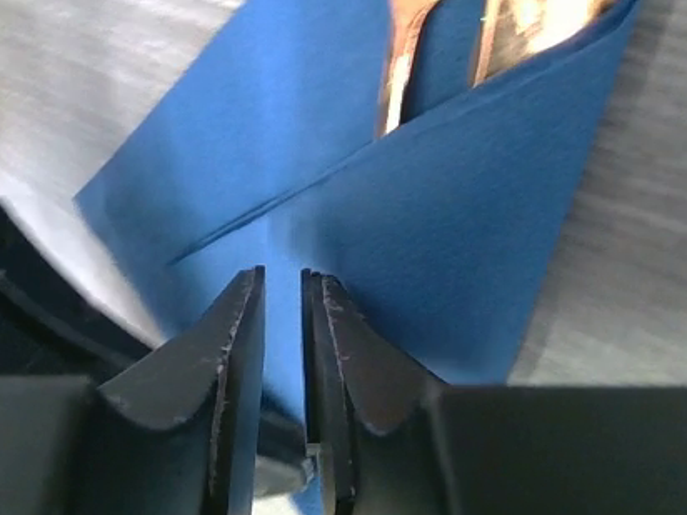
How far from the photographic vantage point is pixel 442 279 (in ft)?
0.42

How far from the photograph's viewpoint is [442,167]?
4.53 inches

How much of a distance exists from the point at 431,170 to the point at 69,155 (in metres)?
0.16

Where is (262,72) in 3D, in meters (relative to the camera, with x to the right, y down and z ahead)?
(-0.018, -0.040, 0.139)

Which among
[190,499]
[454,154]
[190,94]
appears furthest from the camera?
[190,94]

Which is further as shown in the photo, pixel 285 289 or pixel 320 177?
pixel 285 289

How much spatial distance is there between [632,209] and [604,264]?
0.47 inches

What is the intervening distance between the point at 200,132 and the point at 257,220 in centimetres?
2.8

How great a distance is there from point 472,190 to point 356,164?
27 millimetres

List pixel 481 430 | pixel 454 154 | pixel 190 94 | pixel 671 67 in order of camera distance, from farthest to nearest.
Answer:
pixel 190 94, pixel 454 154, pixel 671 67, pixel 481 430

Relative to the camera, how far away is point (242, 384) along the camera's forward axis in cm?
10.5

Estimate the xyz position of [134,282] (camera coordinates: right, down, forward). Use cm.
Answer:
(-7.6, 0.9, 23.4)

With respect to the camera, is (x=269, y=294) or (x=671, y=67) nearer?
(x=671, y=67)

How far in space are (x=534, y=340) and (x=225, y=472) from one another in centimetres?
6.9

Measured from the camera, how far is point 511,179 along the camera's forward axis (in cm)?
10.8

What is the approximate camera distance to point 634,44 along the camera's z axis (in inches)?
3.56

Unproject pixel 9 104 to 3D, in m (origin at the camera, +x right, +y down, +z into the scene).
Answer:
(-0.128, -0.059, 0.238)

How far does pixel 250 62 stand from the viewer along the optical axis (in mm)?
140

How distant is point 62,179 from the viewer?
0.779 feet

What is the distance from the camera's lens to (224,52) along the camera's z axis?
0.473 ft

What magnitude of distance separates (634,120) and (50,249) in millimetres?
256

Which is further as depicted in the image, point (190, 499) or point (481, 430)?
point (190, 499)

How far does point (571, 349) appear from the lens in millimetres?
125
